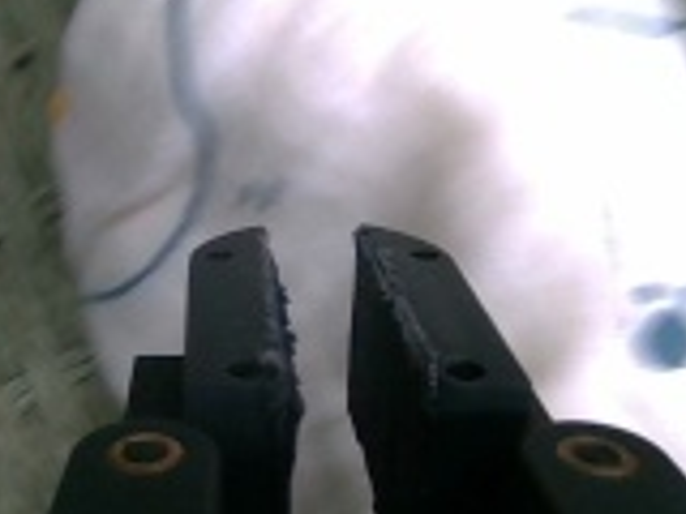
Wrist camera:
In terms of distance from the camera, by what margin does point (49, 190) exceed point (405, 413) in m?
0.066
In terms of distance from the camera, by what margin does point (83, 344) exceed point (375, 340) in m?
0.056
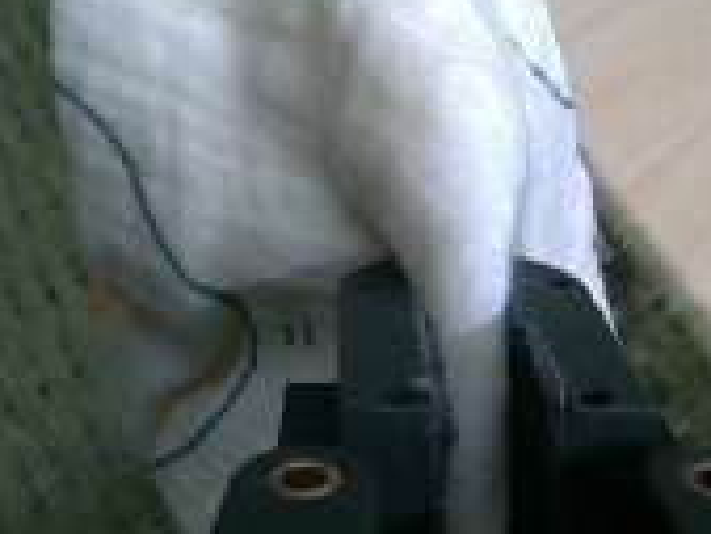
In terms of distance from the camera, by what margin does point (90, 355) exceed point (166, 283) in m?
0.142
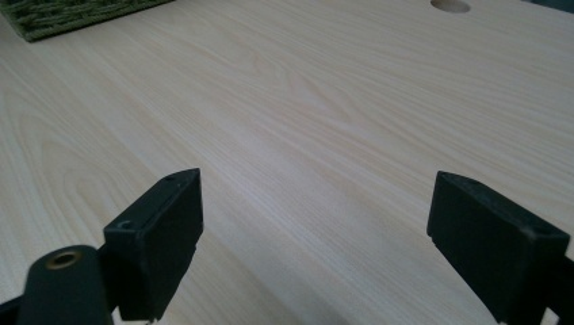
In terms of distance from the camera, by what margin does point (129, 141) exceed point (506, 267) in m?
0.141
